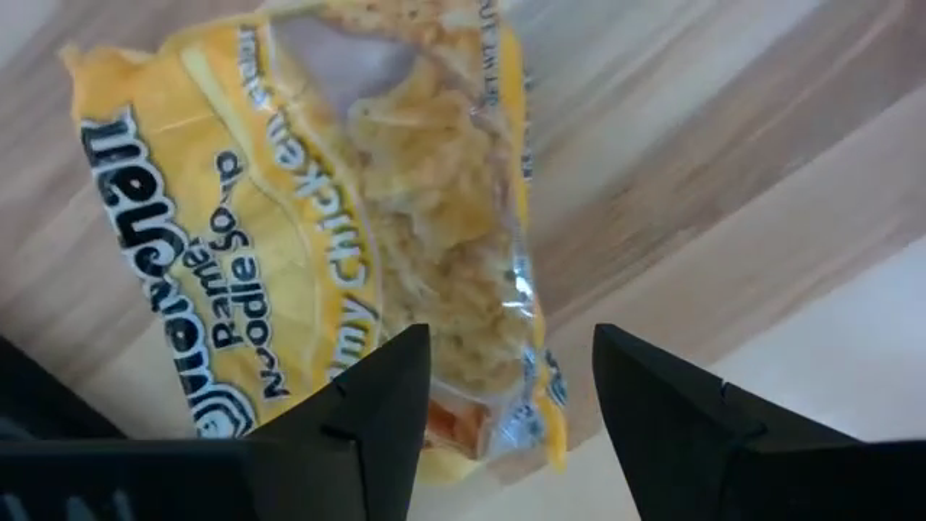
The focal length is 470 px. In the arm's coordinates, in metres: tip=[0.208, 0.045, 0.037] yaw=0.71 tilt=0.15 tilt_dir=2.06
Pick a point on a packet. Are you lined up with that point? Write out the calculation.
Packet: at (307, 151)
Going straight down, the gripper lands at: (506, 335)
Error right in the image ≈ -0.046 m
Error up in the image ≈ 0.045 m
Image right, in the arm's axes = (cos(yaw), sin(yaw)) = (cos(0.71), sin(0.71)) = (0.758, 0.652)
Image up, in the arm's axes = (-sin(yaw), cos(yaw)) = (-0.652, 0.758)
Move = error right * image right + error up * image up = -0.046 * (0.758, 0.652) + 0.045 * (-0.652, 0.758) = (-0.064, 0.004) m
New position = tip + move = (0.208, 0.045) + (-0.064, 0.004) = (0.144, 0.049) m
Distance to move = sqrt((-0.064)^2 + 0.004^2) = 0.064 m
Lined up (within 0.02 m)? 0.064 >= 0.02, so no
